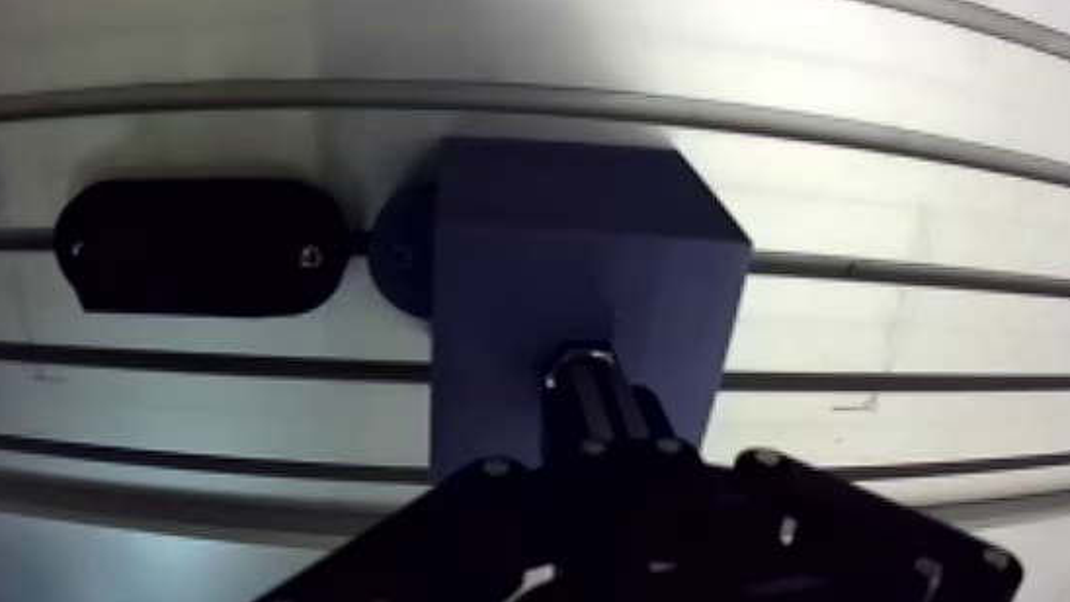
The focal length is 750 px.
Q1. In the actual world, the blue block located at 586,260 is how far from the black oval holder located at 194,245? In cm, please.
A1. Roughly 12.8 centimeters.

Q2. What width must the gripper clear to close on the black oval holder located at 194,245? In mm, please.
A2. 45 millimeters, roughly.

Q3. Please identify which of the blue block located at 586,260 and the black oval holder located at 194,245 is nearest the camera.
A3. The blue block sits closer.

